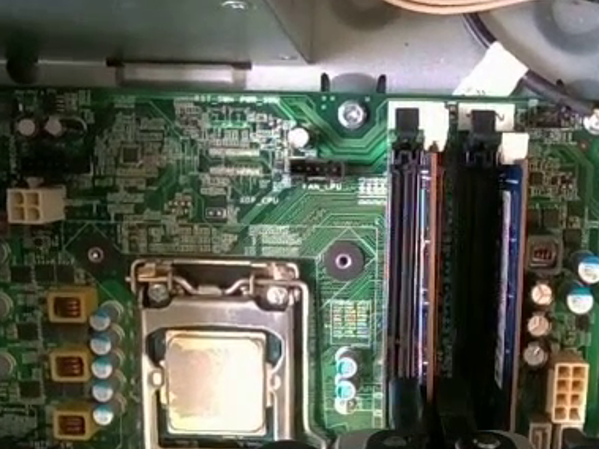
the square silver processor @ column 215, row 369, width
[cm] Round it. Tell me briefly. Roughly 3 cm.
